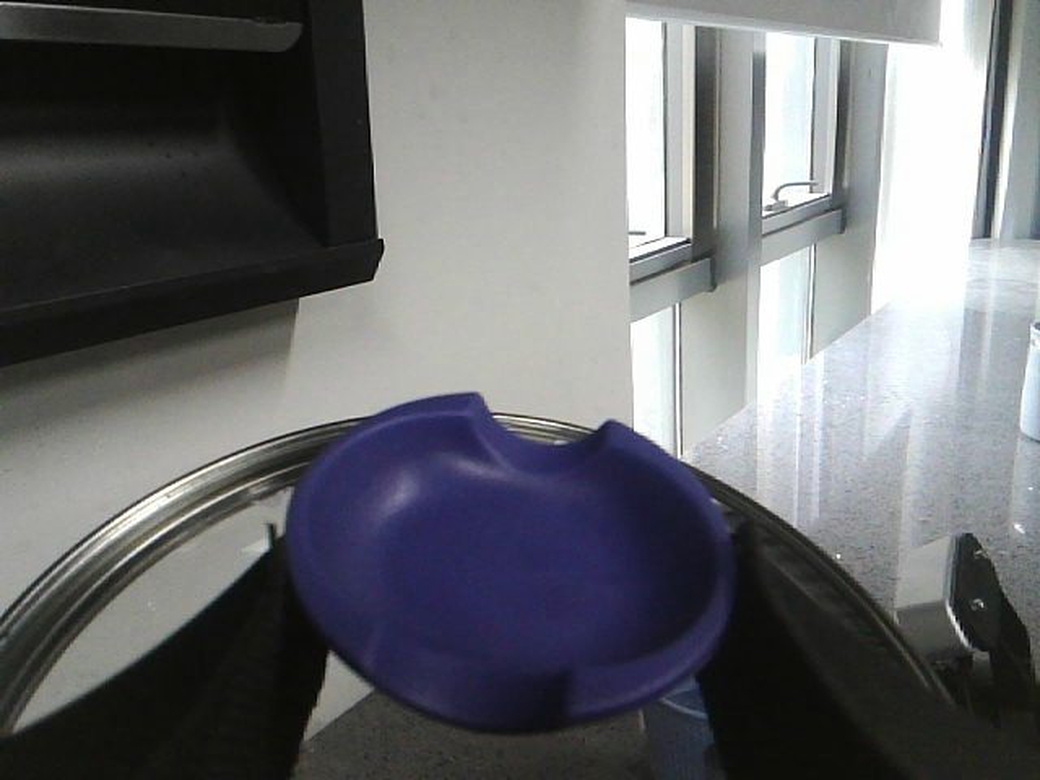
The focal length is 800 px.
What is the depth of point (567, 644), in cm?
10.2
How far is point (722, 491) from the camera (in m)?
0.193
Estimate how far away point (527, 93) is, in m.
0.617
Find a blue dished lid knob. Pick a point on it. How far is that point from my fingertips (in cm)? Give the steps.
Where the fingertips would meet: pixel (518, 585), depth: about 11.6 cm
Blue dished lid knob: pixel (511, 584), depth: about 10.9 cm
Ahead = object depth - fingertip depth = 10.9 - 11.6 = -0.7 cm
Right of the fingertips: about -0.1 cm
Down from the fingertips: about -0.2 cm
Distance = sqrt(ahead^2 + right^2 + down^2) = sqrt((-0.7)^2 + (-0.1)^2 + (-0.2)^2) = 0.7 cm
